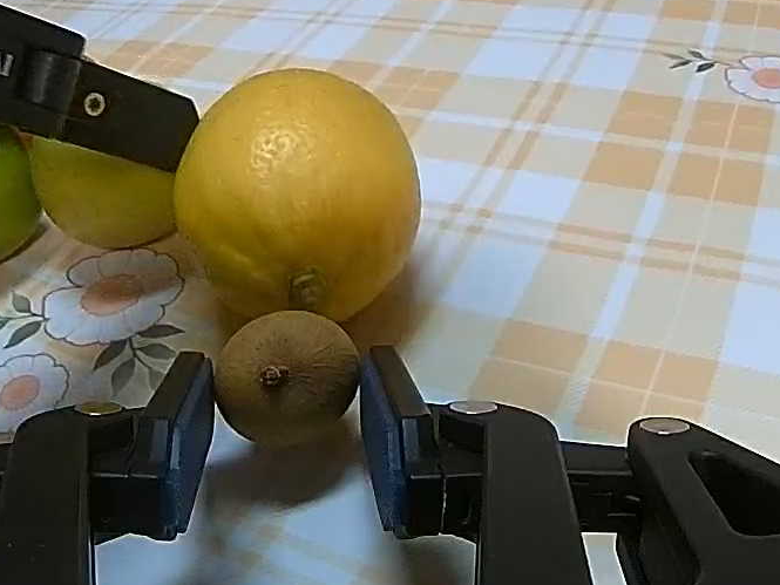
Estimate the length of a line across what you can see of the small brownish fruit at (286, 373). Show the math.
Real size ≈ 2.1 cm
Edges: (265, 315), (309, 433)
Size in pixels = √((309 - 265)² + (433 - 315)²) = 126 px
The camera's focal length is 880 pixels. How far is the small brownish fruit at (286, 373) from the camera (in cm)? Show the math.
Distance = focal length · real size / size in pixels = 880 · 2.1 / 126 = 14.7 cm
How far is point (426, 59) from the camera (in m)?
0.30
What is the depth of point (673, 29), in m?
0.28
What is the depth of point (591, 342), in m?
0.18
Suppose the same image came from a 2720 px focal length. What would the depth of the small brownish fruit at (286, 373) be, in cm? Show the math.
Distance = focal length · real size / size in pixels = 2720 · 2.1 / 126 = 45.3 cm
